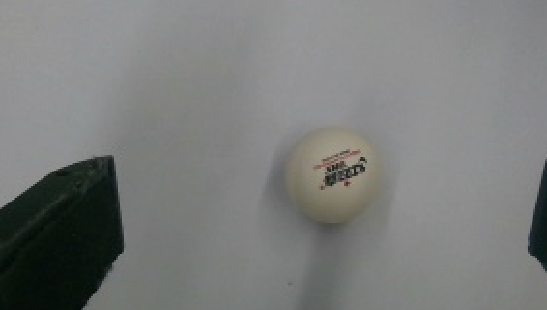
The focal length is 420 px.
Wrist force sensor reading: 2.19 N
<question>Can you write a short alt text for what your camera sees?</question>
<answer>A ball with printed markings rests on a pale surface between two gripper fingers.</answer>
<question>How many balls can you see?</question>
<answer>Just one.</answer>
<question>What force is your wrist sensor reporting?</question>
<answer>2.19 N</answer>
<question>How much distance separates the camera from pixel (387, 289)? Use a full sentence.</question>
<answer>The image puts pixel (387, 289) at a depth of 0.185 meters.</answer>
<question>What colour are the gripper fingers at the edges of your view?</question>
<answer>They are a very dark green, almost black.</answer>
